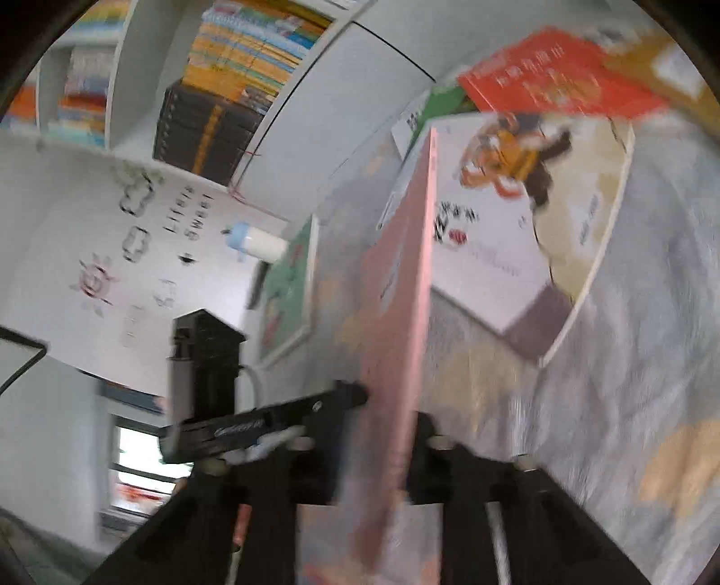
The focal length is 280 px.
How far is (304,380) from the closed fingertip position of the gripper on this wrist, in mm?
216

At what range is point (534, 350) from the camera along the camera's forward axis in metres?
0.130

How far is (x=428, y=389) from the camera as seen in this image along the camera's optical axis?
0.182m

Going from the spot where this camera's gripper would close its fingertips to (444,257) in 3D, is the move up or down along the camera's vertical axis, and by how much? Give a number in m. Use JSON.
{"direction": "up", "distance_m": 0.081}

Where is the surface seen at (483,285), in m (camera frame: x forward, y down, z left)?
(0.170, -0.019, -0.079)

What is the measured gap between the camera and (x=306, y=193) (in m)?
0.556

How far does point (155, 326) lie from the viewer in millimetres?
1207

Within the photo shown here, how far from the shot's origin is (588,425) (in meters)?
0.092

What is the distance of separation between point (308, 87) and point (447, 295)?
402mm

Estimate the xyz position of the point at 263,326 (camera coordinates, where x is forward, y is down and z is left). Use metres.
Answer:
(0.534, 0.022, 0.200)

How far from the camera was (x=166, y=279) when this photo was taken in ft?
4.271

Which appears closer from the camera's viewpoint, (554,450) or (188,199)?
(554,450)

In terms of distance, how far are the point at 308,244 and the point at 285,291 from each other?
0.306 ft

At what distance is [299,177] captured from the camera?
513mm

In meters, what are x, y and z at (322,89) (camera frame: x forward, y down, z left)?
(0.331, -0.360, 0.065)

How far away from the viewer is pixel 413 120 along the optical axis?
32.6cm

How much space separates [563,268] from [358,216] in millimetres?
279

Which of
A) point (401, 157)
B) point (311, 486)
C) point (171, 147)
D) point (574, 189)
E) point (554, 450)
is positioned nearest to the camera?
point (311, 486)

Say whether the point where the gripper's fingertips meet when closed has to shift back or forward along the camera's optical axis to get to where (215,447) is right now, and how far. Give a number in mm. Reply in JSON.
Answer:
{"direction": "forward", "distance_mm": 25}

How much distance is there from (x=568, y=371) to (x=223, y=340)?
0.244 metres

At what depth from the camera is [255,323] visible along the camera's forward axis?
0.619m

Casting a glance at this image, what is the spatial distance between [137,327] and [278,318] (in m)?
1.282

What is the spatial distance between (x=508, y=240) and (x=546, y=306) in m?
0.055

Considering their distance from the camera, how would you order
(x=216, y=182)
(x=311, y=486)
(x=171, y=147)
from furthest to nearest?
(x=216, y=182), (x=171, y=147), (x=311, y=486)

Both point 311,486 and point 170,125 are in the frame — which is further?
point 170,125

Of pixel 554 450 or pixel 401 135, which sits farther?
pixel 401 135

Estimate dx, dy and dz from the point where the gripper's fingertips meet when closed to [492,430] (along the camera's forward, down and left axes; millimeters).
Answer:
(6, 29, -72)
